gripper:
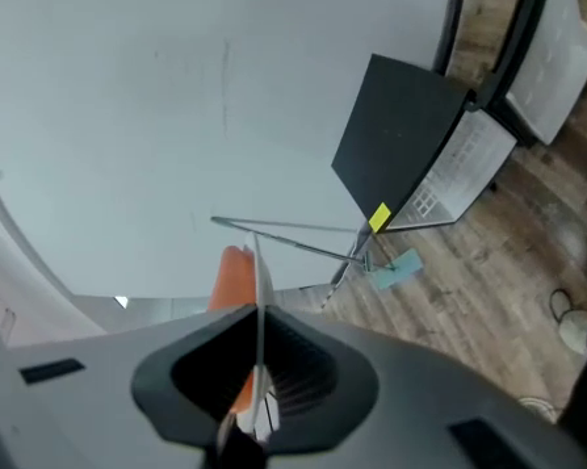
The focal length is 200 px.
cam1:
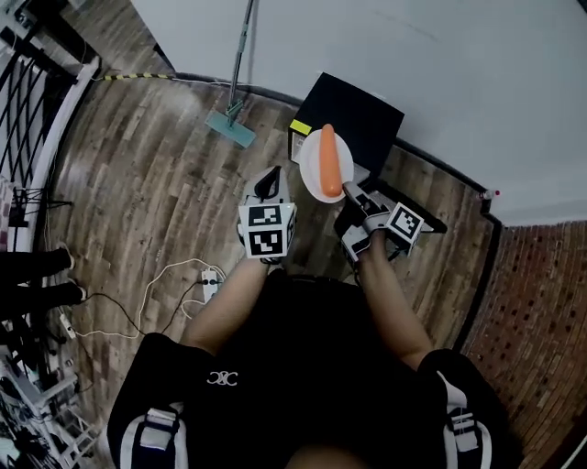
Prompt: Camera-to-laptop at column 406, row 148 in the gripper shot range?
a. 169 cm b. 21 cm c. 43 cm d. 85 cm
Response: c

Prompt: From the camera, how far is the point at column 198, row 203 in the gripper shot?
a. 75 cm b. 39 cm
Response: a

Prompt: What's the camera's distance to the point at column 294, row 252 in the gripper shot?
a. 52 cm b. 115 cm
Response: b

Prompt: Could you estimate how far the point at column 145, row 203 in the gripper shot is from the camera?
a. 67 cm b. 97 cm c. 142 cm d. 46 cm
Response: a

